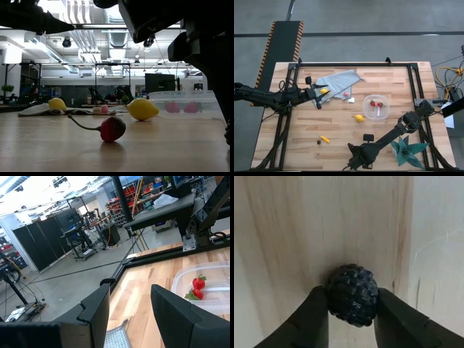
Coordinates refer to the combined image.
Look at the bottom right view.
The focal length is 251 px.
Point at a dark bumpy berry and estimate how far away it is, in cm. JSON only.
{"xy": [352, 295], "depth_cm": 9.4}
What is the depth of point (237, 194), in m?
0.090
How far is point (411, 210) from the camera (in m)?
0.100
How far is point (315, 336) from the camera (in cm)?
6.7
